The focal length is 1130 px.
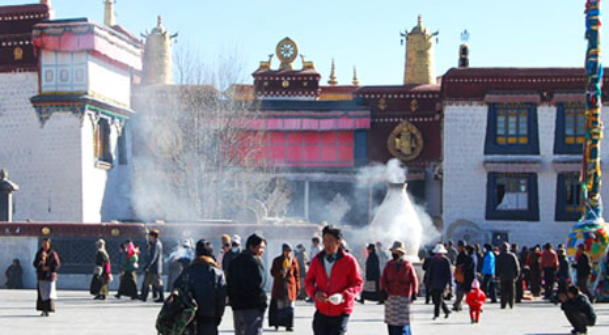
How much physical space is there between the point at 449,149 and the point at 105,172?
13490 millimetres

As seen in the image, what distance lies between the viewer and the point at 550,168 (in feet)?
146

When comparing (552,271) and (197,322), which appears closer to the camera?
(197,322)

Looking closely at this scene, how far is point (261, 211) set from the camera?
4193 cm

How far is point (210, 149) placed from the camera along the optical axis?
44.5 metres

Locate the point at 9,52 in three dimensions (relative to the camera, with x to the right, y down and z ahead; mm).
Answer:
(-10692, -4168, 40478)

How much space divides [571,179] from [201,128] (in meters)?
14.6

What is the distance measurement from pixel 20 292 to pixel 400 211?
1077cm

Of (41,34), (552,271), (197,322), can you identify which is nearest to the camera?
(197,322)

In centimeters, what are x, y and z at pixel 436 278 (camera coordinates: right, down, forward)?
(234, 196, 2011)

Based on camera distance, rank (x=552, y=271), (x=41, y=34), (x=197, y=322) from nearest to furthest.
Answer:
(x=197, y=322), (x=552, y=271), (x=41, y=34)

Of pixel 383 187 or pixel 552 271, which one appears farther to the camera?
pixel 383 187

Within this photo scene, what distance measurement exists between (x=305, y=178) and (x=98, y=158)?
31.2ft

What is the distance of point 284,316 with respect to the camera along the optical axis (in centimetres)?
1771

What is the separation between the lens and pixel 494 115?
44847mm

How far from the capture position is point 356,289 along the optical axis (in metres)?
10.2

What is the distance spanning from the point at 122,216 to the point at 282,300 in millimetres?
26349

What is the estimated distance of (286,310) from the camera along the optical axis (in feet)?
57.9

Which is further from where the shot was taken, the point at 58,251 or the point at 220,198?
the point at 220,198

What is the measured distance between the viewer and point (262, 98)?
47034mm

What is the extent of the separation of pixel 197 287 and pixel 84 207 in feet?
97.4

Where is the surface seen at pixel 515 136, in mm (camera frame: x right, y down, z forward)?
(8261, -1204, 44882)

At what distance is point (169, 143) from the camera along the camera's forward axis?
4431 centimetres
